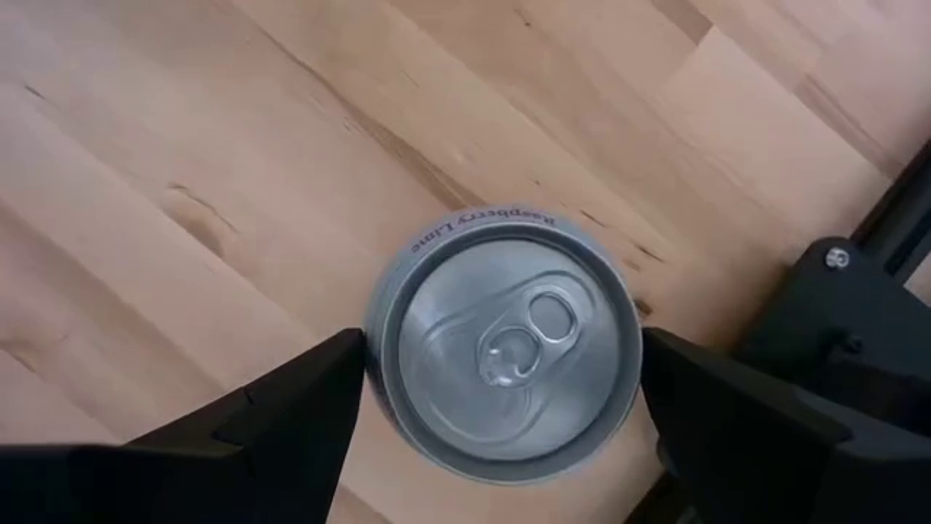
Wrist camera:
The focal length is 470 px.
the can measured width (inches)	2.2
the can camera range (inches)	3.8
